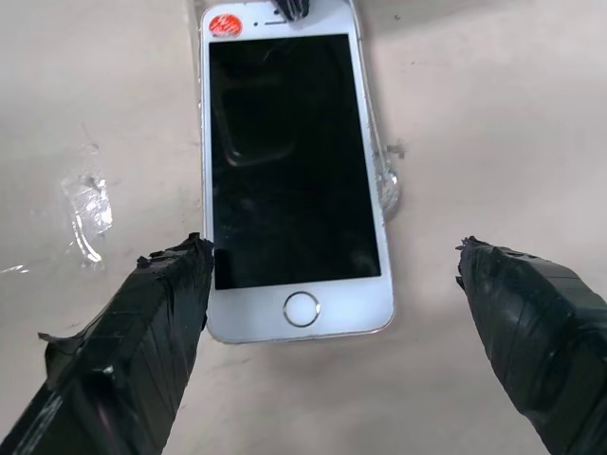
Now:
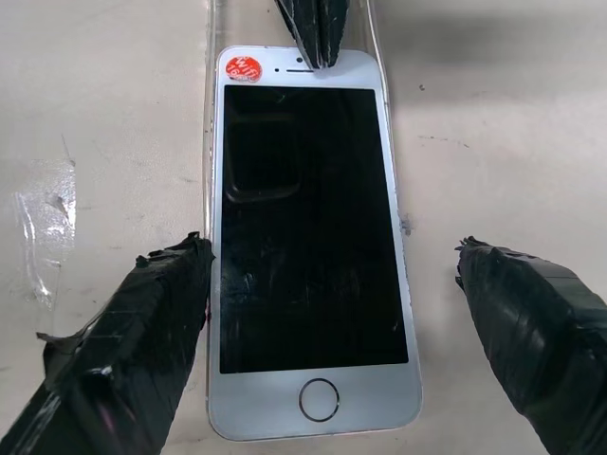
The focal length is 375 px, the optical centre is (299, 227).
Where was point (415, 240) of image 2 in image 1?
[409, 161]
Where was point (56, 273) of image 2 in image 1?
[102, 241]
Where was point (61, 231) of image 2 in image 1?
[98, 206]
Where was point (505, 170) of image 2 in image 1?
[489, 81]
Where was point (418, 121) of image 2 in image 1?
[397, 51]
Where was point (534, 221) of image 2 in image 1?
[523, 125]
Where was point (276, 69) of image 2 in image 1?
[255, 23]
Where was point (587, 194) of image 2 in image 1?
[575, 90]
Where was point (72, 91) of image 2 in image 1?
[81, 84]
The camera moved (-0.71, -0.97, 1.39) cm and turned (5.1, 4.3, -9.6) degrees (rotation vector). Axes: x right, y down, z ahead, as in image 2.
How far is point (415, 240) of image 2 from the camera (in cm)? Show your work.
In image 1: (409, 161)
Lens distortion: small
With the camera's turn undone = (409, 161) rotated by (-5.1, -4.3, 9.6) degrees = (385, 212)
Shift in x = 385 − 415 = -30 px
Pixels from centre = 385 − 299 = 86 px
Depth = (focal length × move right − pixels from centre × move ahead) / shift = (375 × (-0.71) − 86 × 1.39) / (-30) = (-266.25 − 119.54) / (-30) = -385.79 / (-30) = 12.9 cm
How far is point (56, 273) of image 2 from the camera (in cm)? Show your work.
In image 1: (102, 241)
Lens distortion: small
With the camera's turn undone = (102, 241) rotated by (-5.1, -4.3, 9.6) degrees = (61, 239)
Shift in y = 239 − 273 = -34 px
Pixels from centre = 239 − 227 = 12 px
Depth = (focal length × move down − pixels from centre × move ahead) / shift = (375 × (-0.97) − 12 × 1.39) / (-34) = (-363.75 − 16.68) / (-34) = -380.43 / (-34) = 11.2 cm
